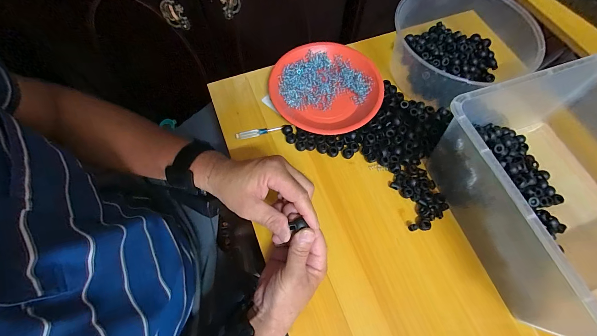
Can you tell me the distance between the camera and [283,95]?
474 millimetres

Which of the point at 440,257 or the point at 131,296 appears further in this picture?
the point at 440,257

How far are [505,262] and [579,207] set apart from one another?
199mm

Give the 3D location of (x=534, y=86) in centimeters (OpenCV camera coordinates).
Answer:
(32.2, -11.0, 36.9)

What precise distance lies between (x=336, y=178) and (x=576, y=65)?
0.335 meters

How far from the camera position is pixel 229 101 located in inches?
19.38

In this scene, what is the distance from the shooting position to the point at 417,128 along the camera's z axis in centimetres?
44.8

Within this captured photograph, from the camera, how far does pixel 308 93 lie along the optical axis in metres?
0.488

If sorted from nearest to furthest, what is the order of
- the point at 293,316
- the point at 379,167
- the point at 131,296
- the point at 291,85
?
the point at 131,296, the point at 293,316, the point at 379,167, the point at 291,85

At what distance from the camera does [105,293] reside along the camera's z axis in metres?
0.242

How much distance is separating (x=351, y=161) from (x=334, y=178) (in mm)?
41

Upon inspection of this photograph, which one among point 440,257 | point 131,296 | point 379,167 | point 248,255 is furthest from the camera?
point 248,255

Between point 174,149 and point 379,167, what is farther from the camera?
point 379,167

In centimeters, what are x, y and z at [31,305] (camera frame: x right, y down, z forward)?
(-17.7, 9.1, 17.9)

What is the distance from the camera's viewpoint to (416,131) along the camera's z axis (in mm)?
446

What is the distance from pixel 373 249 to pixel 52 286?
34.2 centimetres

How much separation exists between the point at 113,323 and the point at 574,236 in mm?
588

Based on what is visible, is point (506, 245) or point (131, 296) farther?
point (506, 245)

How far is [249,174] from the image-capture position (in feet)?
1.004

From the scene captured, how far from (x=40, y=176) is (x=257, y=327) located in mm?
278

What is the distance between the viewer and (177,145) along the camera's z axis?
33.2 centimetres

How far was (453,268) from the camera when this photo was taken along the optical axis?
14.95 inches

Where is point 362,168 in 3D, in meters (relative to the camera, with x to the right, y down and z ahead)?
(0.104, 0.001, 0.438)
